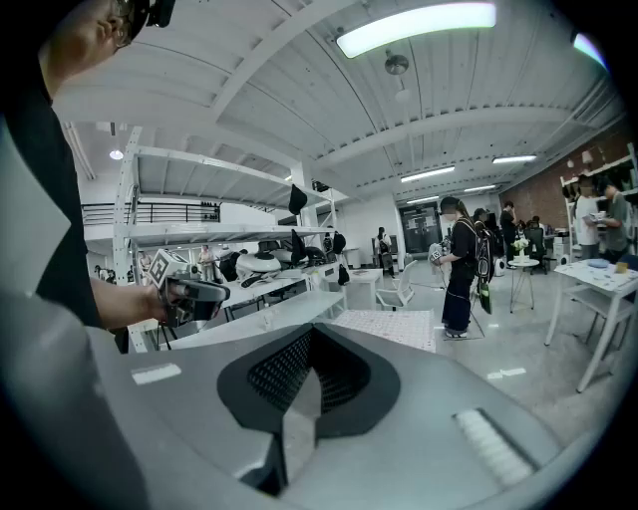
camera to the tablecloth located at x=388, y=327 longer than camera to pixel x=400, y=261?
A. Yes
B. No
B
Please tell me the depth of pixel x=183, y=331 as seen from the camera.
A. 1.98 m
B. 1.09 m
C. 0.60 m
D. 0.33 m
A
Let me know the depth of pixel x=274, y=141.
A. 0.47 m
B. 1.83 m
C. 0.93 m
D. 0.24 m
B
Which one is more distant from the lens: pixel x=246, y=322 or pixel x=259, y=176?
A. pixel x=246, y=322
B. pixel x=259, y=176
A
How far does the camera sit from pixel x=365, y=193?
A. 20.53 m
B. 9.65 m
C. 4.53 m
C
